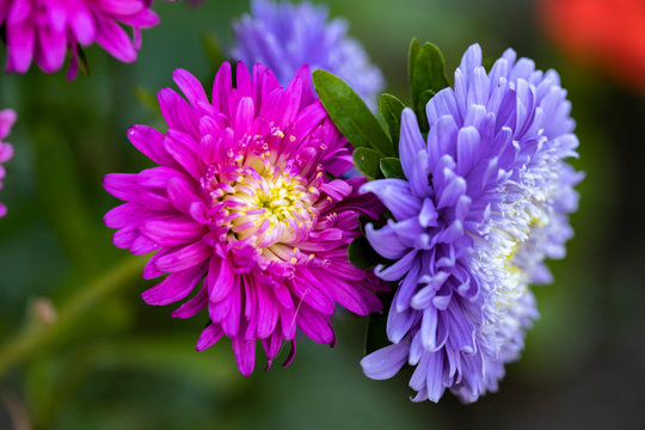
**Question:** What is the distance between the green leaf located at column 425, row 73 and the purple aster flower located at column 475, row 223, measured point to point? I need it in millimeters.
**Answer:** 34 millimeters

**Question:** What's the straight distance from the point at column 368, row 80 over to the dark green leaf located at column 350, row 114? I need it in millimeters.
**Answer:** 61 millimeters

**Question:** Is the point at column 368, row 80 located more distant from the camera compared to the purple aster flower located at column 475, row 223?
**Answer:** Yes

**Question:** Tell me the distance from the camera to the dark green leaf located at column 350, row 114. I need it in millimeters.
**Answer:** 202 millimeters

